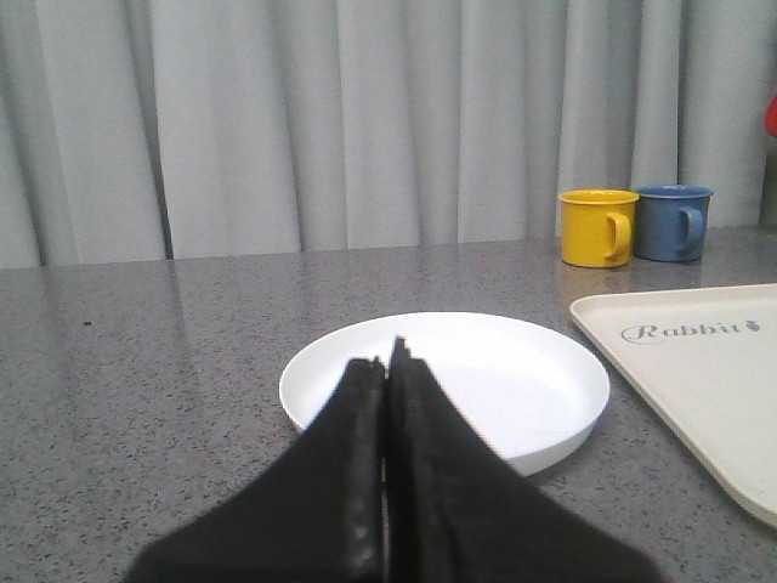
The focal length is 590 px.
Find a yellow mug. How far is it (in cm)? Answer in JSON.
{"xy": [597, 218], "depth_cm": 58.3}
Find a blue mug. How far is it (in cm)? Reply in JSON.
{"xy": [670, 221], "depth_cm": 59.9}
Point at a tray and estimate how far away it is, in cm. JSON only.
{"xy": [695, 351], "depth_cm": 39.4}
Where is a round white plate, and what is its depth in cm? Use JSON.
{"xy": [529, 389], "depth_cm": 36.0}
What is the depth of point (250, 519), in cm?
6.4
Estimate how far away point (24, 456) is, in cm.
32.1
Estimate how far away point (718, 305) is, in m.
0.472
